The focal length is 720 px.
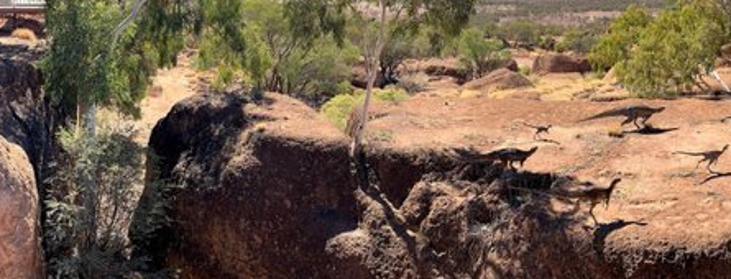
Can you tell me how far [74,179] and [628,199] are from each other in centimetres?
973

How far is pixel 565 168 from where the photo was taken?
11.8m

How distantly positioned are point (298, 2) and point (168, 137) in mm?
5031

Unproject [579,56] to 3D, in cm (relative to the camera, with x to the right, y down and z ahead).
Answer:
(1327, -515, 4376)

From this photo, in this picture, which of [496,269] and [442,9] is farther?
[442,9]

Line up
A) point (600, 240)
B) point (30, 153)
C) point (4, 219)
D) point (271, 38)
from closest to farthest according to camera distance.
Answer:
point (600, 240) → point (4, 219) → point (30, 153) → point (271, 38)

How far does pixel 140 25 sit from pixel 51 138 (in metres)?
6.23

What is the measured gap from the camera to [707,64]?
71.6 ft

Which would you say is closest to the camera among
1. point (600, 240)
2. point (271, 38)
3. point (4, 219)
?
point (600, 240)

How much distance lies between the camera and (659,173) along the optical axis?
36.1ft

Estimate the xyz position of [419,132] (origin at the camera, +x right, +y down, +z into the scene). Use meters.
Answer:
(1.12, -0.15, 14.67)

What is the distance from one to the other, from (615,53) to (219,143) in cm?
1902

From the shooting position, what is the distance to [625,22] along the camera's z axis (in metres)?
29.0

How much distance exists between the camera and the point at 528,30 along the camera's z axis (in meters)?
71.2

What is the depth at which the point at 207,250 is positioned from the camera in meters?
14.4

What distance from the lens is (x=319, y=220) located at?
1308 cm

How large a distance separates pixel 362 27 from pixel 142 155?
552 cm

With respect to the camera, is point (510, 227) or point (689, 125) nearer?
point (510, 227)

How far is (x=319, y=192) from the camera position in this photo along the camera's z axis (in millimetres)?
13377

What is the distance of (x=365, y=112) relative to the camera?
1322cm

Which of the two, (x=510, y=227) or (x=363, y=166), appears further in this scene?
(x=363, y=166)

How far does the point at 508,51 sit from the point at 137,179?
129 ft

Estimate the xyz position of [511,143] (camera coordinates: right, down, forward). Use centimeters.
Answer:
(284, 8, 1379)
